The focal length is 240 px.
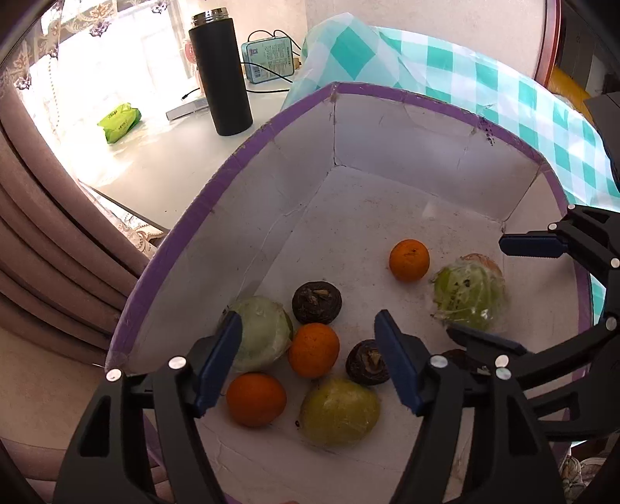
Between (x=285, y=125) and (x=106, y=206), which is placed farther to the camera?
(x=106, y=206)

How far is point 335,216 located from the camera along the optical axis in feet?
0.849

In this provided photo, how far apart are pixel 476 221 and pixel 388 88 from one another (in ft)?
0.611

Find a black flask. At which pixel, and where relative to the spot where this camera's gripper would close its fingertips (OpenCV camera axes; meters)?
[223, 73], offset (-0.125, -0.299, 0.126)

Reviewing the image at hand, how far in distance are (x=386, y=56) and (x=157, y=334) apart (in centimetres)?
41.3

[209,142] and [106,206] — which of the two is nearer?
[209,142]

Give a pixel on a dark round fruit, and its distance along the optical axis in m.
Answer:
(317, 302), 0.188 m

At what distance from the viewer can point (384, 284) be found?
0.216 m

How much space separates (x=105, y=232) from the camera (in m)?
0.417

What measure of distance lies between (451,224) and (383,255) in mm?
100

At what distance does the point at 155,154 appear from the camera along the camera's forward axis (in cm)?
35.2

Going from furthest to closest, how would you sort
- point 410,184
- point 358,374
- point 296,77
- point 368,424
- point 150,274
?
point 410,184 > point 296,77 > point 358,374 > point 368,424 > point 150,274

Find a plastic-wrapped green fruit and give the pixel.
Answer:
[469, 294]

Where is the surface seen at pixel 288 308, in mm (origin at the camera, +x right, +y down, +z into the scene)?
(-19, 48, 212)

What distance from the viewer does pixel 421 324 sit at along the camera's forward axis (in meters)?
0.193

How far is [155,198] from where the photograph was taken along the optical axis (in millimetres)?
280

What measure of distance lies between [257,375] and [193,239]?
0.105 metres

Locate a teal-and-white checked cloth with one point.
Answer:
[503, 101]

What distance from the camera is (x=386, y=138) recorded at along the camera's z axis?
0.240 metres

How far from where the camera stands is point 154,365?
114mm

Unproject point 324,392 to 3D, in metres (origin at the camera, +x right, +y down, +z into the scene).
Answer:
(0.011, 0.100, 0.152)

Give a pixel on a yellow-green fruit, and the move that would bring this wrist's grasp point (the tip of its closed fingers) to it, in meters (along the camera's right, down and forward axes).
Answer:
(339, 411), offset (0.021, 0.074, 0.010)

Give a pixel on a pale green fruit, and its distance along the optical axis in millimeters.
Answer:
(261, 337), 166 millimeters
